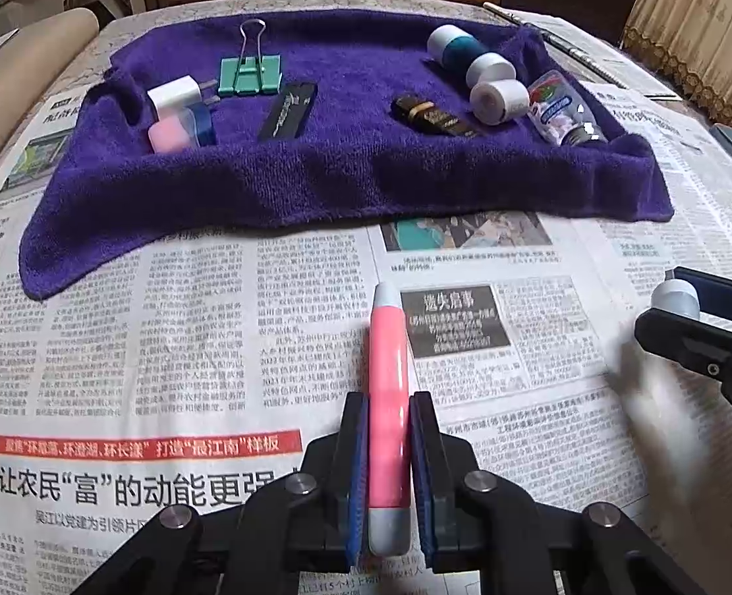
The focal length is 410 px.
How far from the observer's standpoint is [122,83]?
7.26 inches

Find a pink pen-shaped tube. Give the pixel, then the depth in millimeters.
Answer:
(388, 385), 117 millimeters

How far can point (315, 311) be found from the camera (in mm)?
157

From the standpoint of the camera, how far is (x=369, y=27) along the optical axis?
0.939 ft

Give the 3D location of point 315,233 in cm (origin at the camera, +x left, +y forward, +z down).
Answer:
(2.3, 18.0, -2.9)

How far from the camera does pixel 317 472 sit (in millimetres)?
87

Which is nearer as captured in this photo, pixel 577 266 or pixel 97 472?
pixel 97 472

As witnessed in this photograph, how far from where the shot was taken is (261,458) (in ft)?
0.407

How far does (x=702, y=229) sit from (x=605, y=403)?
0.202 meters

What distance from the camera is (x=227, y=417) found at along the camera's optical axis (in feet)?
0.427

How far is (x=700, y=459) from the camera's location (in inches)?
5.13

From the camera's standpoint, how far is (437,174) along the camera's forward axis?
0.175m

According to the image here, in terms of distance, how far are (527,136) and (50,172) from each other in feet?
1.047

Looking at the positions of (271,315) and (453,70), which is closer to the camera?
(271,315)

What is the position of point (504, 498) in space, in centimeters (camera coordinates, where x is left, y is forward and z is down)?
(-2.8, 7.1, 4.1)

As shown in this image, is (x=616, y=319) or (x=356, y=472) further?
(x=616, y=319)

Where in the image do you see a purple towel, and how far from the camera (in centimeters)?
(354, 174), 16.6 centimeters

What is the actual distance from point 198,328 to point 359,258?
0.073m

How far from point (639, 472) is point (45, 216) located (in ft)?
0.927
